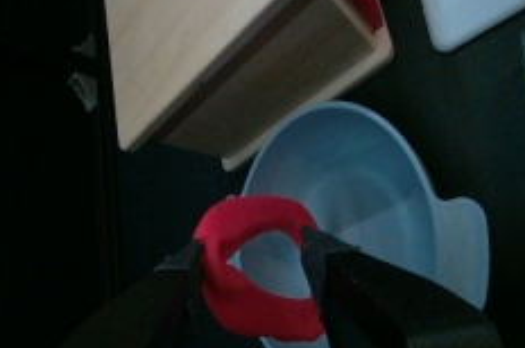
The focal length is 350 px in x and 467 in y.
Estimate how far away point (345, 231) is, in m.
0.238
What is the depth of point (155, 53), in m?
0.217
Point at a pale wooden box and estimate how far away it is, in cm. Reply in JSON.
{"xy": [225, 19], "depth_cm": 18.0}
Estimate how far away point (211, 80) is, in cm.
20.7
